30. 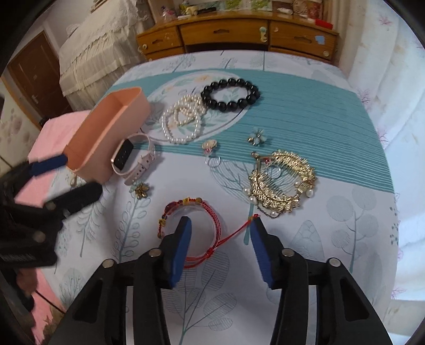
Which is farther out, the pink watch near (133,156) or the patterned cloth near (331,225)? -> The pink watch
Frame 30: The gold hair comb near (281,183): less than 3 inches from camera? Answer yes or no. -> No
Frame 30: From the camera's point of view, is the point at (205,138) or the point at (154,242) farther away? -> The point at (205,138)
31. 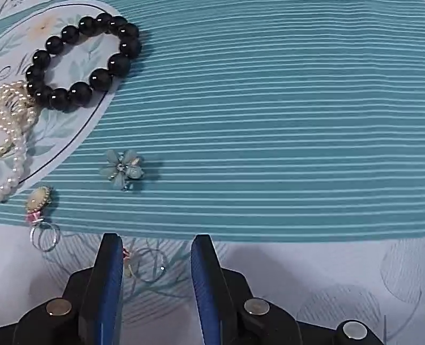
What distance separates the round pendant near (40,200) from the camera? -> 6.6 inches
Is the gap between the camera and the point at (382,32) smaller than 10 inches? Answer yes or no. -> Yes
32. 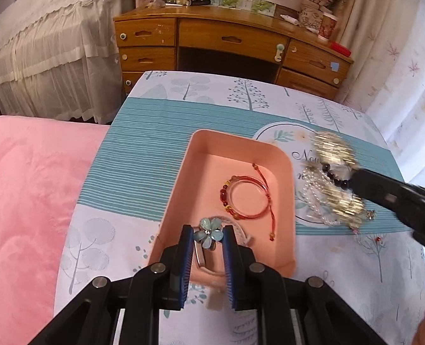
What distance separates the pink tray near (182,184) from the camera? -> 8.4 inches
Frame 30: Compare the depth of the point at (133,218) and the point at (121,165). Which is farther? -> The point at (121,165)
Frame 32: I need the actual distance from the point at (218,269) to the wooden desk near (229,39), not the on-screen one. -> 34.8 inches
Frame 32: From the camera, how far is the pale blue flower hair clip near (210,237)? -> 4.9 inches
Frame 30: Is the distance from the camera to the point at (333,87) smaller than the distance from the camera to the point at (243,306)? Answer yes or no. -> No
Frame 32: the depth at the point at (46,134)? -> 16.9 inches
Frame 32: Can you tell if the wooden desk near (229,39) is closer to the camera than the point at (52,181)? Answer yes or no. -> No
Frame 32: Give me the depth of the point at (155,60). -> 33.2 inches
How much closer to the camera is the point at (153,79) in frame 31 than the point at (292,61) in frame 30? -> 3.5 inches
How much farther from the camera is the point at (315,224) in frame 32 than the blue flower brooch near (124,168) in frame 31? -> 2.9 inches
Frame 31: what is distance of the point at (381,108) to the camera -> 6.3 inches
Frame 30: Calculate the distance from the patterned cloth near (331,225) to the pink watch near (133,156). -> 10.4 inches
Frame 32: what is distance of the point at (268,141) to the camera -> 12.2 inches
